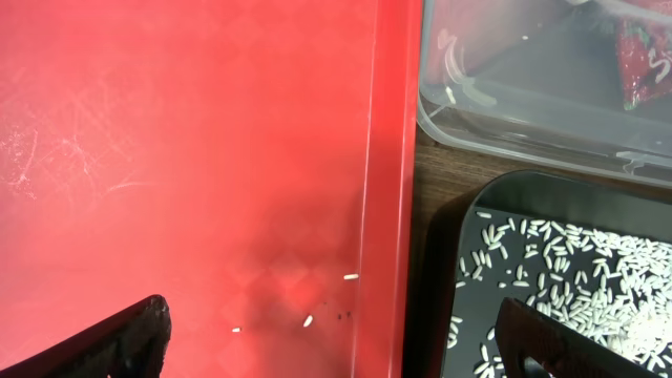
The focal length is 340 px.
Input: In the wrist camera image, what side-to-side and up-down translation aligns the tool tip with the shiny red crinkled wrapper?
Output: Right 6.2in; up 2.7in.
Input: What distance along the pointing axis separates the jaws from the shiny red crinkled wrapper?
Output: 4.6in.
